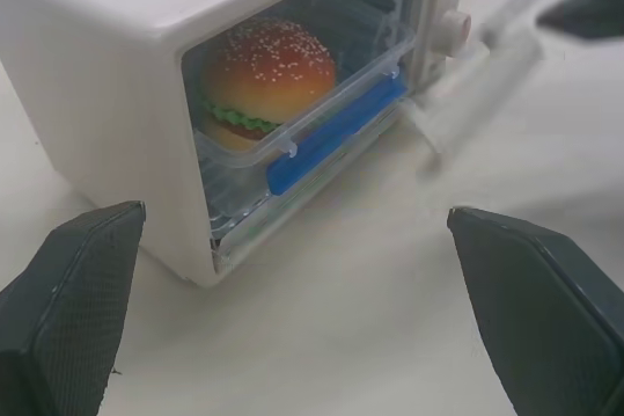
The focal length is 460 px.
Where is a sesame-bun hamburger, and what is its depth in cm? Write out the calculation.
Position in the image: (269, 68)
Edges: (207, 111), (315, 37)
Apparent size = sqrt((315 - 207)**2 + (111 - 37)**2) = 131 px
Actual size ~ 8.2 cm
Distance from the camera = focal length * actual size / apparent size = 460 * 8.2 / 131 = 28.8 cm
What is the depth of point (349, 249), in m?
0.31
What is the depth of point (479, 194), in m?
0.34
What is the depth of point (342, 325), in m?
0.27
